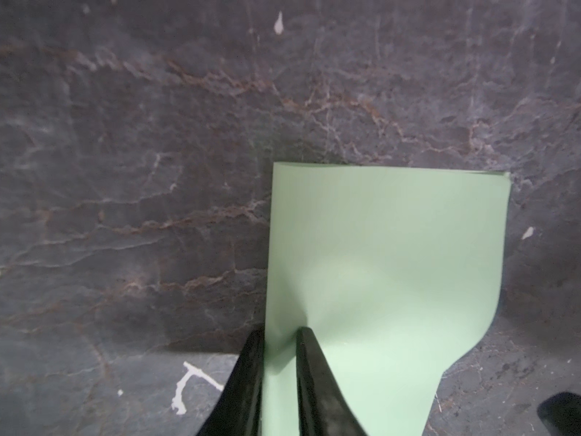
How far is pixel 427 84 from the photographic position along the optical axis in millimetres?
80

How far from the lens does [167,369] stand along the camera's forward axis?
9.1cm

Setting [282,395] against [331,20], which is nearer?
[331,20]

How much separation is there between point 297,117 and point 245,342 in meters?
0.08

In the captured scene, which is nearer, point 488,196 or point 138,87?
point 138,87

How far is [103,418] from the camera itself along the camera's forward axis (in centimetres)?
9.1

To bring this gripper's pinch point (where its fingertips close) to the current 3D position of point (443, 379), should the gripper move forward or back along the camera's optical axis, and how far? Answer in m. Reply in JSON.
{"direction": "forward", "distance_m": 0.040}

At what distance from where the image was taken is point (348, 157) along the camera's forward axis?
0.266 ft

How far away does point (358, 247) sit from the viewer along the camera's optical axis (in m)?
0.09

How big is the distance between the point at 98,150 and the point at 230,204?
0.124ft

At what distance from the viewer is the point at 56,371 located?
0.08 metres

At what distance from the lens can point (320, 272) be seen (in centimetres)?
9.2

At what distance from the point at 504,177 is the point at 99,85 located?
141 millimetres

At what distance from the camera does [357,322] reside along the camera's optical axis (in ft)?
0.34

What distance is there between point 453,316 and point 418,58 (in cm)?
10.4

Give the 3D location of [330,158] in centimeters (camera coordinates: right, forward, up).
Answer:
(1.3, 8.0, 1.8)

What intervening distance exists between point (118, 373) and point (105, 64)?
3.69 inches

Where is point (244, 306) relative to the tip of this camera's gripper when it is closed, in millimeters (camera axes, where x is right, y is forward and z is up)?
(-12, -6, 16)

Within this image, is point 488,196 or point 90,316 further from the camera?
point 488,196

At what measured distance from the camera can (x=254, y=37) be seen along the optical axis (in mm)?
63

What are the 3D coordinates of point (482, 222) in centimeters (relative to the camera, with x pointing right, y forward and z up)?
(7.9, 10.5, -0.2)

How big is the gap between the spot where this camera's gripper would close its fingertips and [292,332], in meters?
0.008

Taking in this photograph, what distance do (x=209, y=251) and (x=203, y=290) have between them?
0.01 meters

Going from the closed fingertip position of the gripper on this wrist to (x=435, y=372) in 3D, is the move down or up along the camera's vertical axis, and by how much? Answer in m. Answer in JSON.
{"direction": "down", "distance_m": 0.026}

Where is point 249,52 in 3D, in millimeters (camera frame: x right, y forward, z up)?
(-11, 64, 42)
